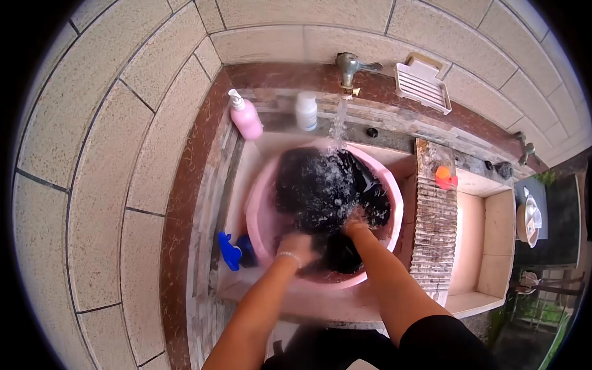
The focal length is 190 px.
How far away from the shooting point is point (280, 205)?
1.615ft

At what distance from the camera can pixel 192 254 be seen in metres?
0.387

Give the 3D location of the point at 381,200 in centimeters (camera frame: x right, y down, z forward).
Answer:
(24.0, 4.1, 50.4)

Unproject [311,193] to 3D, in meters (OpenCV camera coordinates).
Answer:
(0.040, 0.021, 0.491)

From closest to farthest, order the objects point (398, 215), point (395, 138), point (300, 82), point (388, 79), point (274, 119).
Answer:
point (388, 79) → point (300, 82) → point (398, 215) → point (395, 138) → point (274, 119)

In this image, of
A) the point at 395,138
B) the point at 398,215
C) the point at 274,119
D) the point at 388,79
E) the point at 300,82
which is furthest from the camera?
the point at 274,119

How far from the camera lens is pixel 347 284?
0.452 meters

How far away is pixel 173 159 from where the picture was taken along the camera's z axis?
309 millimetres

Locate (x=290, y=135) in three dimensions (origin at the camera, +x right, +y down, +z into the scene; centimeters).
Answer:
(-1.9, -15.6, 59.5)

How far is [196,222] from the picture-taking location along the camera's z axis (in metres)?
0.407

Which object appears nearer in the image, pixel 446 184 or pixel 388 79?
pixel 388 79

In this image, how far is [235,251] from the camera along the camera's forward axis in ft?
1.442

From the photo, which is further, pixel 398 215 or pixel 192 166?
pixel 398 215

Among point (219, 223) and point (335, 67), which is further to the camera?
point (219, 223)

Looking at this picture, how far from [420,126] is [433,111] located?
8.8 cm

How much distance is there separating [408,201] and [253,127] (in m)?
0.624

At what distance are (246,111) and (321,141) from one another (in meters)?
0.230

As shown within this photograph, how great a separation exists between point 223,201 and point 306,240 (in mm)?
253

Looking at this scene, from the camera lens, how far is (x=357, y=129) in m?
0.546

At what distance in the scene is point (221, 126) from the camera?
466 millimetres

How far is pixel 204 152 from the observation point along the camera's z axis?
407 millimetres

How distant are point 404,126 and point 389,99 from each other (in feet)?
0.431

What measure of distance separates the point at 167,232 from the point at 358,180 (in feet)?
1.564
